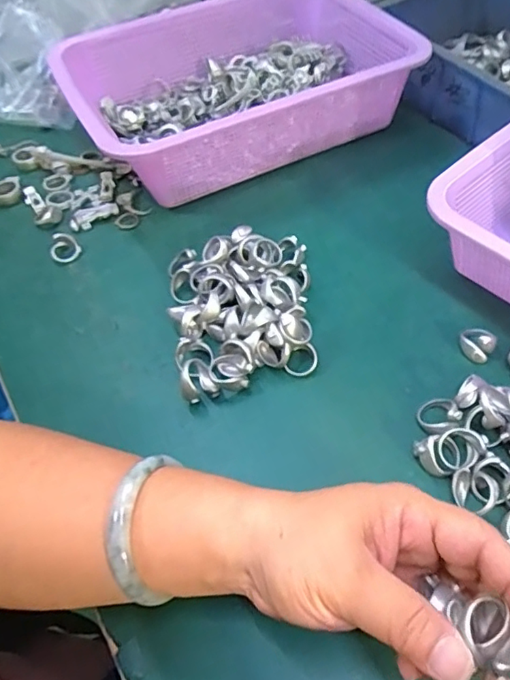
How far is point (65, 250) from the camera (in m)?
0.43
